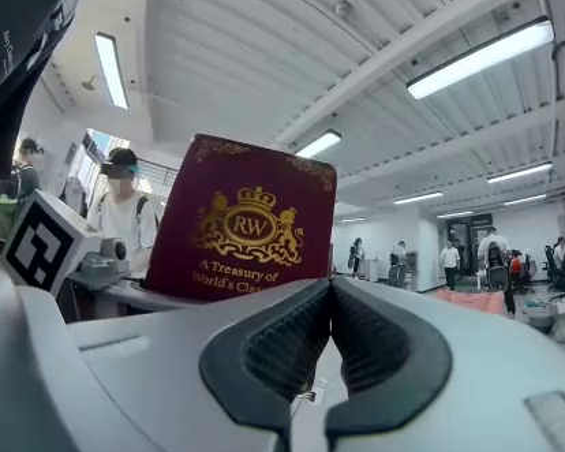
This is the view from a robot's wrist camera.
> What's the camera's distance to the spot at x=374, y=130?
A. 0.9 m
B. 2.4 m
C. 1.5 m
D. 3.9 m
B. 2.4 m
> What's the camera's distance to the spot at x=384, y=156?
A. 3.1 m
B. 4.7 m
A. 3.1 m
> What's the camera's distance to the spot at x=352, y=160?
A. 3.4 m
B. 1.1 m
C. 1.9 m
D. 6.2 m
A. 3.4 m
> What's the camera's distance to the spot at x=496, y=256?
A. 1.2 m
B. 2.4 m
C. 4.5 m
B. 2.4 m
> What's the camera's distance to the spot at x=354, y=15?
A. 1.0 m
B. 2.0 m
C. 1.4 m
A. 1.0 m
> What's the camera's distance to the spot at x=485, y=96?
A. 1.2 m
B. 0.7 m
A. 1.2 m
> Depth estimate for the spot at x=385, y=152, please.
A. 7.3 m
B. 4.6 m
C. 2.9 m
C. 2.9 m
